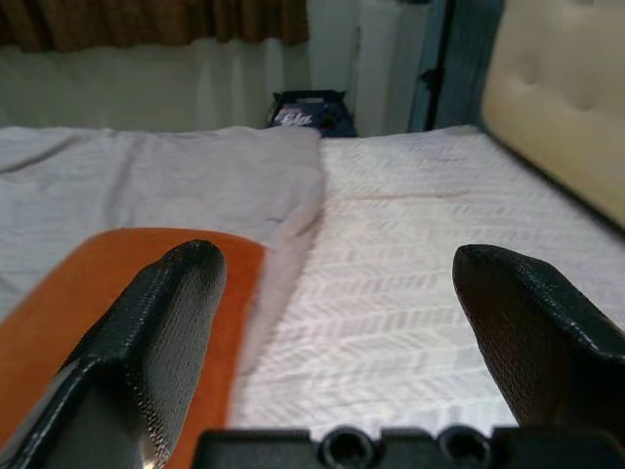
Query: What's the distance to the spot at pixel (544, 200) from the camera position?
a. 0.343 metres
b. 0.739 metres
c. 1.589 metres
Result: b.
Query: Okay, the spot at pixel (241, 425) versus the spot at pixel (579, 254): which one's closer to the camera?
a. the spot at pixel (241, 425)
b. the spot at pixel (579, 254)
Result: a.
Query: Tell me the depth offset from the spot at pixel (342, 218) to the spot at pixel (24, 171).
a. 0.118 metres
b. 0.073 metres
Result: a.
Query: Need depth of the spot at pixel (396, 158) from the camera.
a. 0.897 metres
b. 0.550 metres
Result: a.
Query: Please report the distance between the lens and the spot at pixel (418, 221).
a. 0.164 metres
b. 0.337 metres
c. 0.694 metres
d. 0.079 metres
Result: c.
